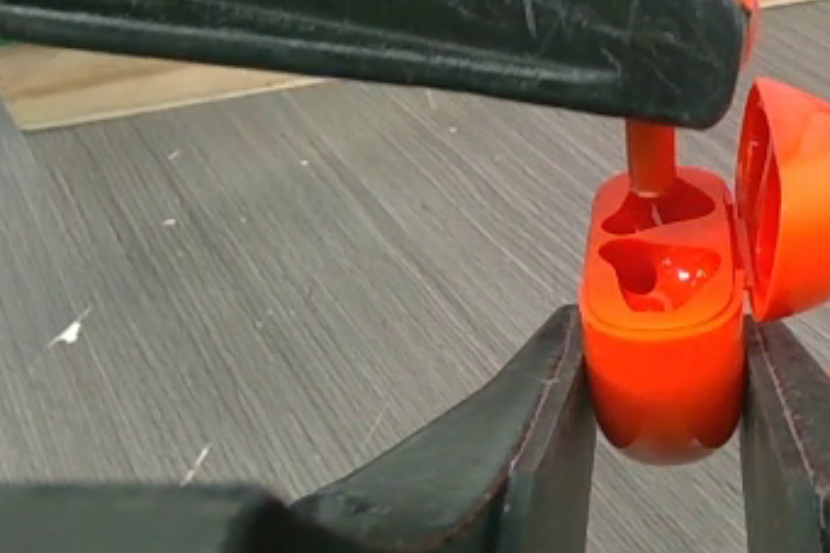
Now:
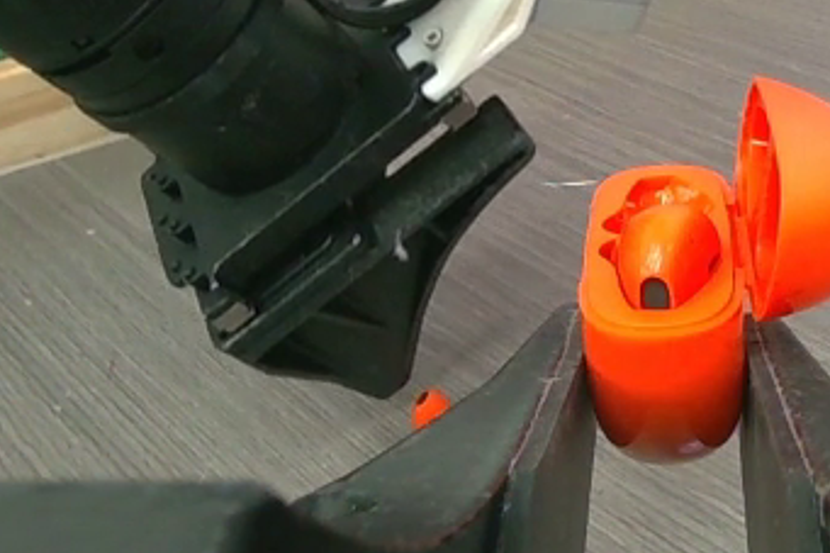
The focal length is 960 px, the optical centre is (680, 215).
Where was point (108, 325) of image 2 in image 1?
[311, 254]
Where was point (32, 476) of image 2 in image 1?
[231, 384]
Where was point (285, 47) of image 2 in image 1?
moved
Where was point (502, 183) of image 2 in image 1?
hidden
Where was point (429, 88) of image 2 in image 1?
moved
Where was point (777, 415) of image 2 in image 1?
on the gripper
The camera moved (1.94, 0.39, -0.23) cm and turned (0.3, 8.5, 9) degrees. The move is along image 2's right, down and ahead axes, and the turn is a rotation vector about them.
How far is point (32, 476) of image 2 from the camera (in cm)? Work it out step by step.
Same point in image 1: (231, 384)
Lens distortion: too large to triangulate
Depth by eye ≈ 33.0 cm
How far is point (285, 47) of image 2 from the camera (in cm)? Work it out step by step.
Same point in image 1: it moved, so can't triangulate
Depth by eye ≈ 22.6 cm
